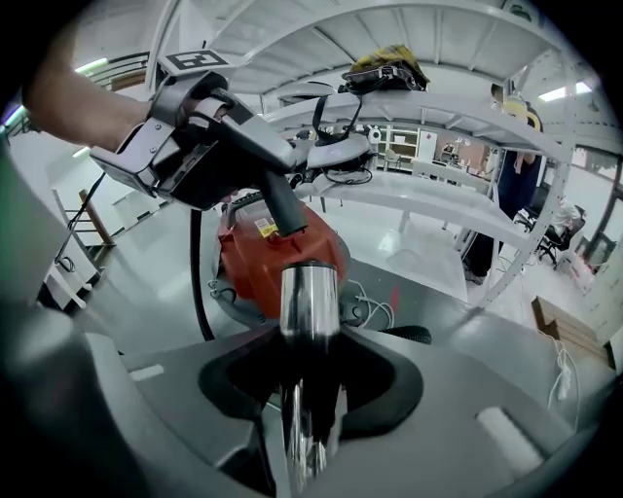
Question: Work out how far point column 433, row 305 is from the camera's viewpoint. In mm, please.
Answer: 499 millimetres.

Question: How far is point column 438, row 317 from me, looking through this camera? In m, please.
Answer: 0.46 metres.

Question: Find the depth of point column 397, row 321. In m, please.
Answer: 0.48 metres.

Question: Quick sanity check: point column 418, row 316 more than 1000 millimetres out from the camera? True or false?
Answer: False.

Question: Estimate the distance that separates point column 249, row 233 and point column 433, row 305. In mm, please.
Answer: 725 millimetres.

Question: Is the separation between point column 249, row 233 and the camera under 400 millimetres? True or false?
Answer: True.

